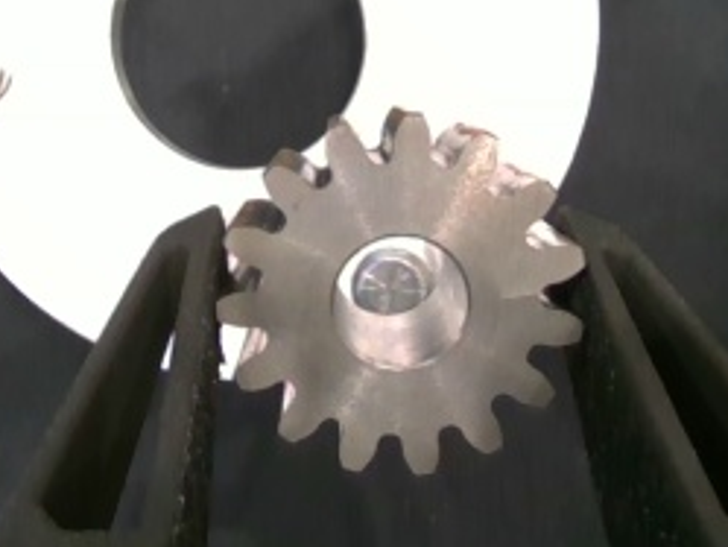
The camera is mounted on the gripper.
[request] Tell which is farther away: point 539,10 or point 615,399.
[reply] Point 539,10 is the more distant one.
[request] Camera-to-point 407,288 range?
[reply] 11.2 cm or so.
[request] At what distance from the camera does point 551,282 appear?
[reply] It's about 10.8 cm away.
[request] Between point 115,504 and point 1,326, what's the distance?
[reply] About 13.0 cm.
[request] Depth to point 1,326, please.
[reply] Roughly 20.4 cm.
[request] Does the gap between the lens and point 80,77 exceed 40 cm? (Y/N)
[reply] N
